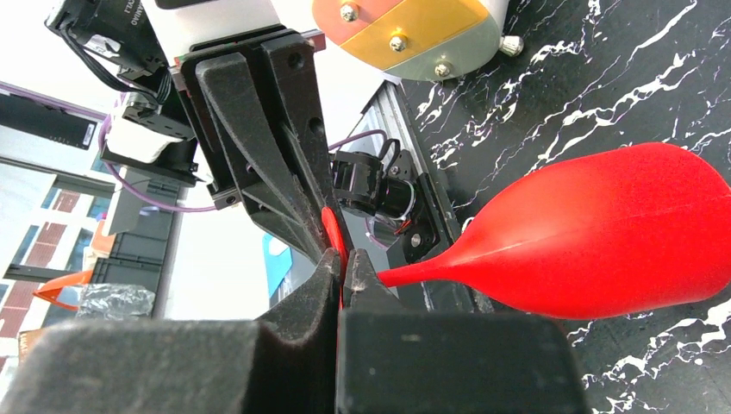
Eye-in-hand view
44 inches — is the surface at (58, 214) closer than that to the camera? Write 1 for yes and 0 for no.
0
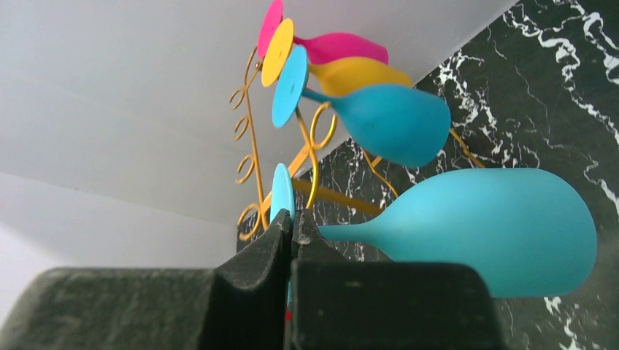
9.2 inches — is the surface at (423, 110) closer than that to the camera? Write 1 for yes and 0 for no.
0
